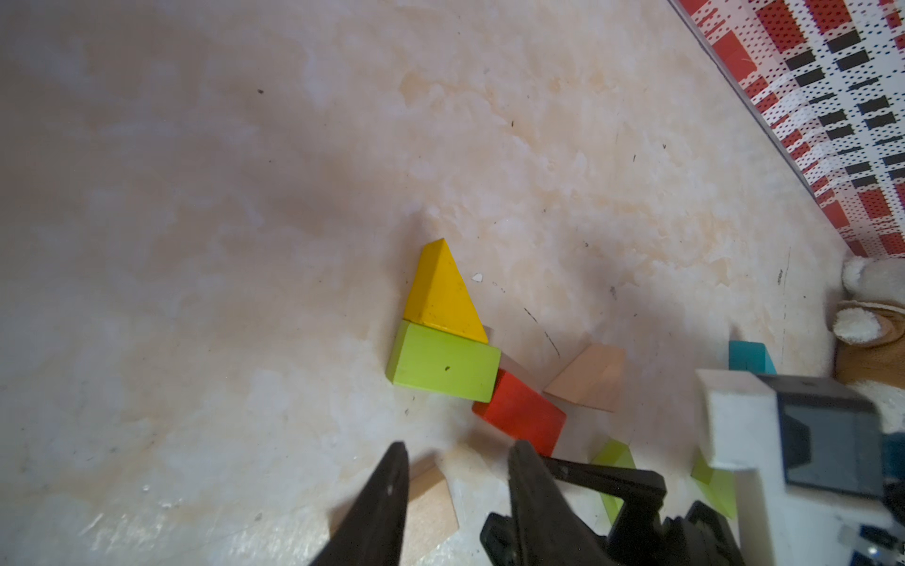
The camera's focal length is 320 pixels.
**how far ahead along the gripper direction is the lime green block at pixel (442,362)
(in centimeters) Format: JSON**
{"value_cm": 7.0}

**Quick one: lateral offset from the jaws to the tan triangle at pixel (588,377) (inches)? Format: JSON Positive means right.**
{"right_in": 3.5}

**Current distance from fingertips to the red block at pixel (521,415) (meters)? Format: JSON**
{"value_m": 0.107}

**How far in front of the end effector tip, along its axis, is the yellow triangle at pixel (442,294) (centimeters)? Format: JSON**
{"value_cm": 7.4}

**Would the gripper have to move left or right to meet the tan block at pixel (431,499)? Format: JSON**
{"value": "left"}

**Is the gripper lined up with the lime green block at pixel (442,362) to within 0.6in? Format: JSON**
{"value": false}

